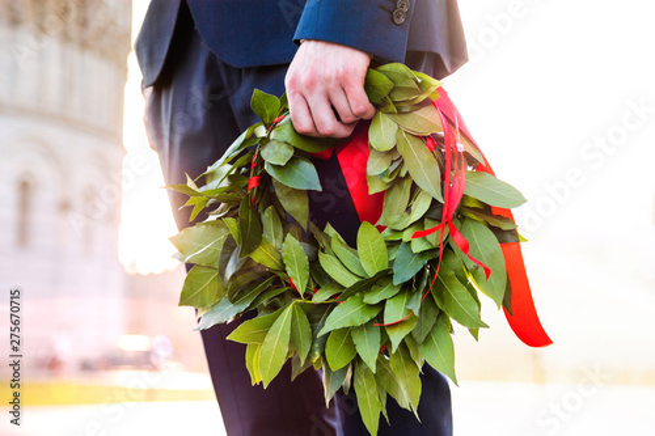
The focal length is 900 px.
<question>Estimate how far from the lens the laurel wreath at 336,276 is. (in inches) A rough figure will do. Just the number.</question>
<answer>36</answer>
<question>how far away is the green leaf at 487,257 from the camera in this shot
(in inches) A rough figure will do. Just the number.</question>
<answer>34</answer>
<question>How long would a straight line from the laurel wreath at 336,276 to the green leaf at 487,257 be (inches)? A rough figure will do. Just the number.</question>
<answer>6</answer>
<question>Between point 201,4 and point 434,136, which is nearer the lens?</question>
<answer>point 434,136</answer>
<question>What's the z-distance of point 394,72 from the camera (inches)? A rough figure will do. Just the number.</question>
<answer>36</answer>
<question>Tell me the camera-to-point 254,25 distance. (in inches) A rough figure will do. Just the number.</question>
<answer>42</answer>
